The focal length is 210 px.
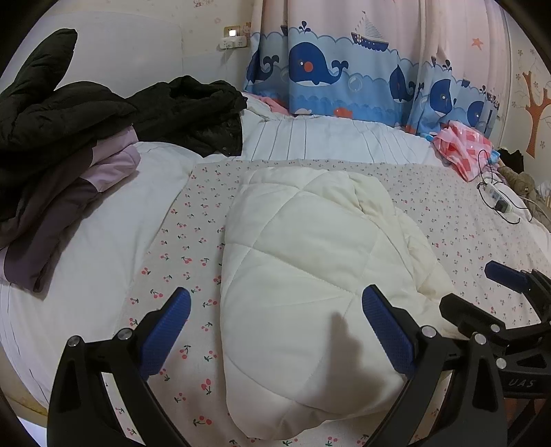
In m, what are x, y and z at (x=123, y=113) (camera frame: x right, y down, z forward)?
(-0.234, -0.179, 0.224)

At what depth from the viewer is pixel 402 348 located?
0.221 ft

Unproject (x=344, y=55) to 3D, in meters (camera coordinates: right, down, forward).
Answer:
(0.313, -0.803, 0.685)

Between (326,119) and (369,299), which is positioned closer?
(369,299)

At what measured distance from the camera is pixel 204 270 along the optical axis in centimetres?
28.0

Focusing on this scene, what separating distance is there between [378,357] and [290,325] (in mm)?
64

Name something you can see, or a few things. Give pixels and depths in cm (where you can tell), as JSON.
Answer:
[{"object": "whale-print curtain", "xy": [343, 72], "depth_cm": 74.2}, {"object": "cream quilted jacket", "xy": [303, 275], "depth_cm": 15.7}, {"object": "cherry-print bed sheet", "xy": [193, 220], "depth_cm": 35.6}, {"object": "pink checked bag", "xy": [465, 147]}]

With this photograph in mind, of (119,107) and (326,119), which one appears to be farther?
(326,119)

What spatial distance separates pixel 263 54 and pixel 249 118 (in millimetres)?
397

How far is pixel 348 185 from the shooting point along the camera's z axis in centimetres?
24.2

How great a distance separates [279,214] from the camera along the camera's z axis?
0.667 ft

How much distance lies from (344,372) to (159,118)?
604 millimetres

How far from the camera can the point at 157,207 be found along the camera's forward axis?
0.32 m

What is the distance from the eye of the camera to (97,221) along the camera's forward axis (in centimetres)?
21.3

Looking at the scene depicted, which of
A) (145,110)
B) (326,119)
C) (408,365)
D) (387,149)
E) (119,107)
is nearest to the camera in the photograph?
(408,365)

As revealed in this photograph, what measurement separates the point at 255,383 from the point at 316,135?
0.75 metres

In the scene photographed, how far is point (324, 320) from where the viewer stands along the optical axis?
5.25 inches

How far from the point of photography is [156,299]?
222 millimetres
